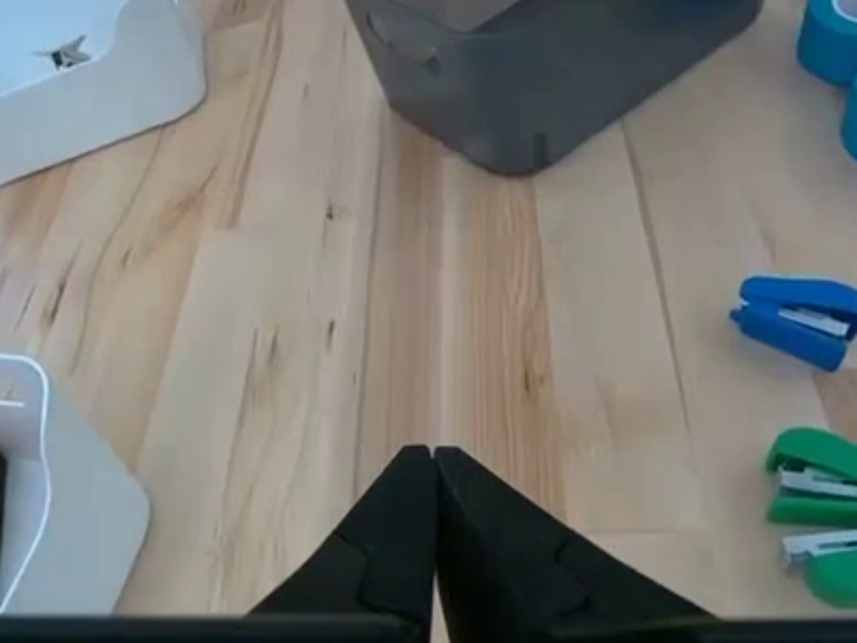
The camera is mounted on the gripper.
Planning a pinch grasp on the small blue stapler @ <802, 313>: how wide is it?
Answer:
0.026 m
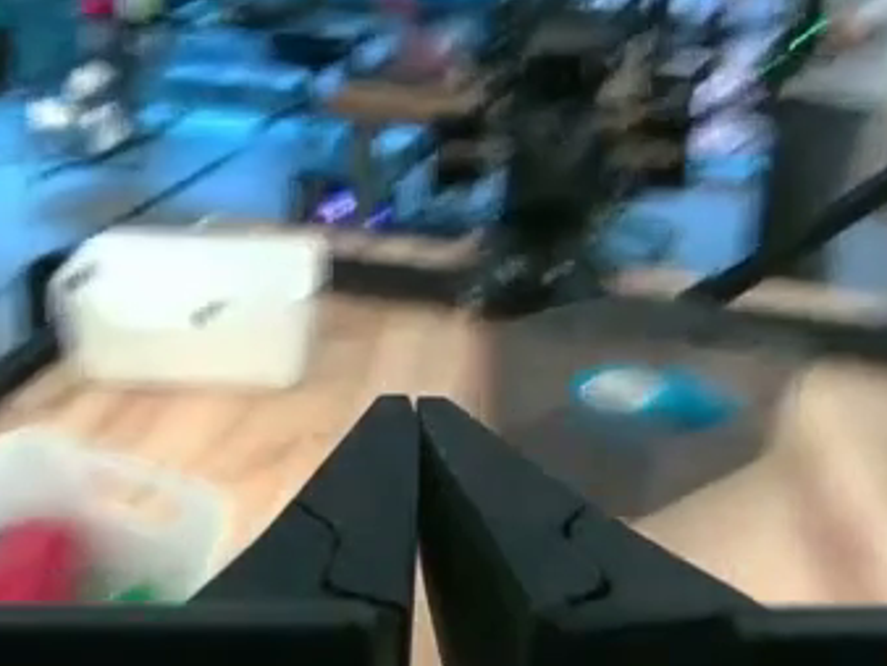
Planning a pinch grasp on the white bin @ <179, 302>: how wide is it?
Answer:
0.199 m
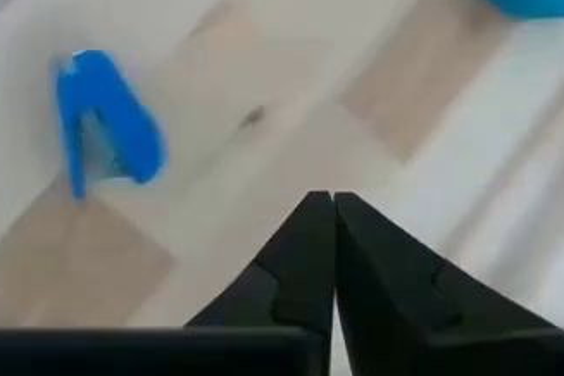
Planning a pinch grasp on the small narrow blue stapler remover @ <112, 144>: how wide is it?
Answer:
0.023 m
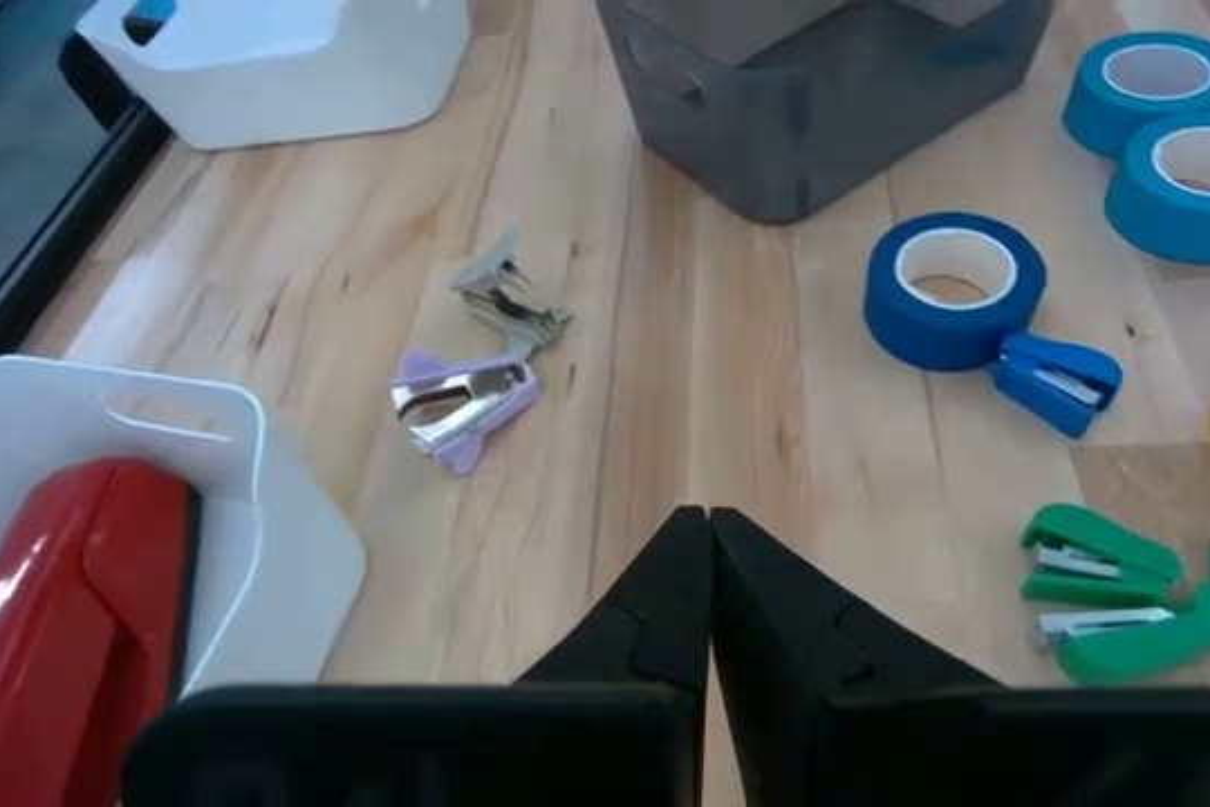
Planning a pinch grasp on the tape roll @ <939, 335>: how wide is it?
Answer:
0.060 m
